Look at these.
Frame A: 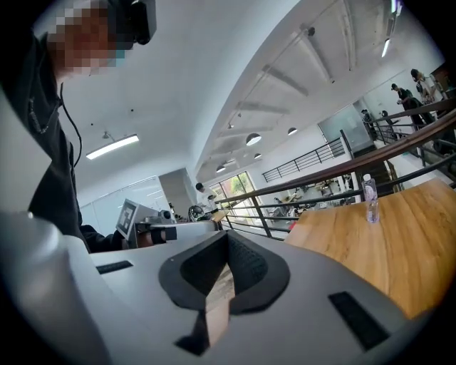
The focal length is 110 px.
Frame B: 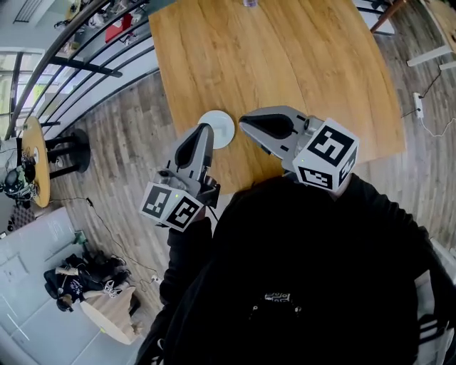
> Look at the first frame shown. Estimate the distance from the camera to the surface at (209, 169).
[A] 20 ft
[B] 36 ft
[A] 20 ft
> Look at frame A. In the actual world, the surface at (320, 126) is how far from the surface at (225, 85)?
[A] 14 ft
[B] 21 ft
[B] 21 ft
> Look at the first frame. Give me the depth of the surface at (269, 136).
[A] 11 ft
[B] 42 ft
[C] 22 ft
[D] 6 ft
[C] 22 ft
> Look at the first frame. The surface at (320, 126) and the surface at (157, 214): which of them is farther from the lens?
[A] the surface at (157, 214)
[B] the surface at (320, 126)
[B] the surface at (320, 126)
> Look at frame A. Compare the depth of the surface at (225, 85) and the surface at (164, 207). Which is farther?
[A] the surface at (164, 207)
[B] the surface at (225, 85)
[A] the surface at (164, 207)
